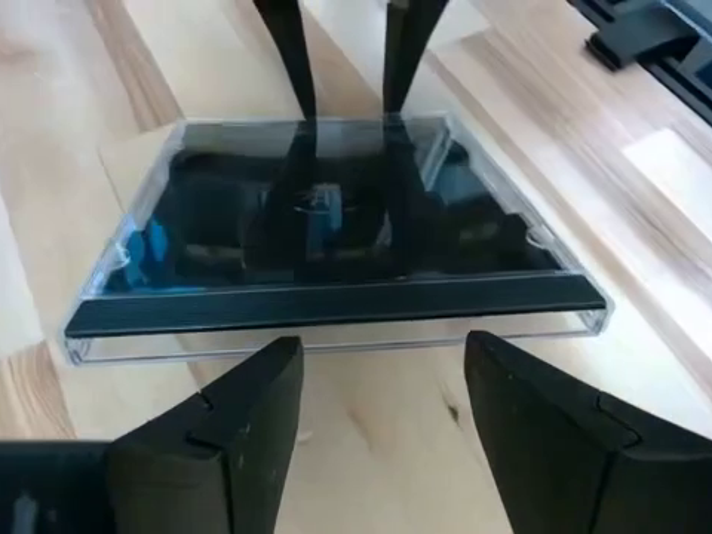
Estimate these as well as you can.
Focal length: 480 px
Question: Please tell me whether the point at (708, 324) or the point at (266, 401) is farther from the camera.
Answer: the point at (708, 324)

Question: Please tell me the depth of the point at (337, 37) as seen from the camera.
Answer: 0.268 meters

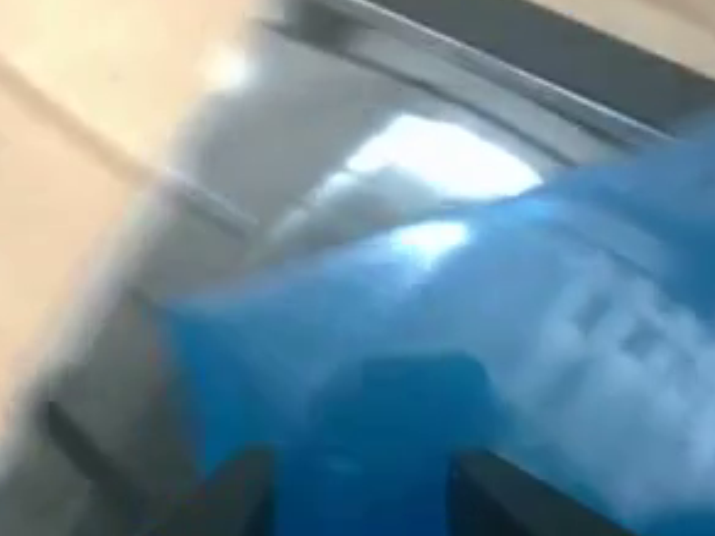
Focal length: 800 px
Question: Please tell me the depth of the point at (302, 253) as seen from the camera.
Answer: 0.151 meters

